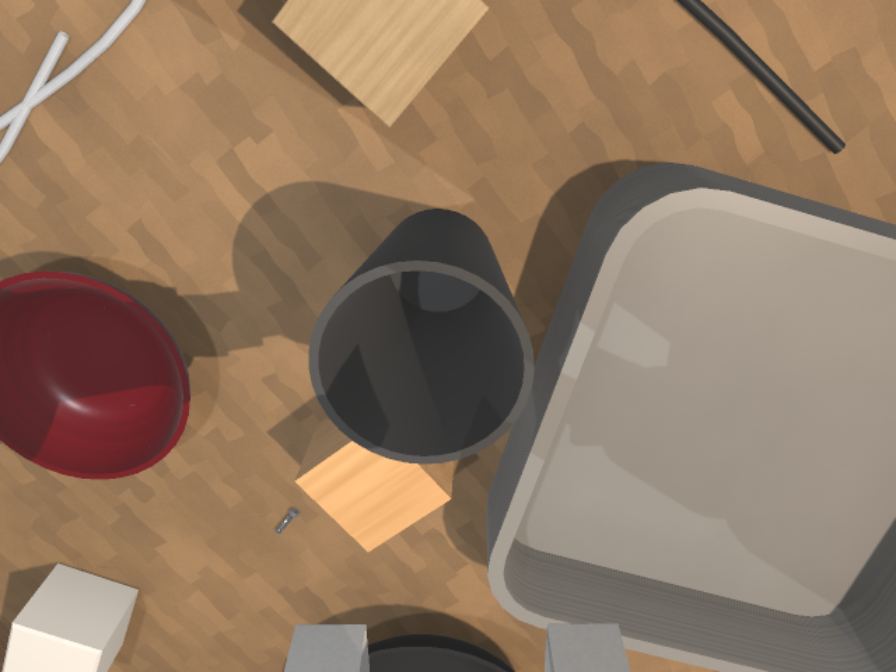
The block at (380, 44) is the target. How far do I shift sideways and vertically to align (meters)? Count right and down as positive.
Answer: [-0.025, -0.097]
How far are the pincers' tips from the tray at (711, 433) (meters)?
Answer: 0.233
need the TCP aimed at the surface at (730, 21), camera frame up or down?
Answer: up
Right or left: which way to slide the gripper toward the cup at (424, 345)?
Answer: left
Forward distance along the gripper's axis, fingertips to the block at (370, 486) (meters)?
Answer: 0.148
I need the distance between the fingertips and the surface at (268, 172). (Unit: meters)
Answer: 0.219
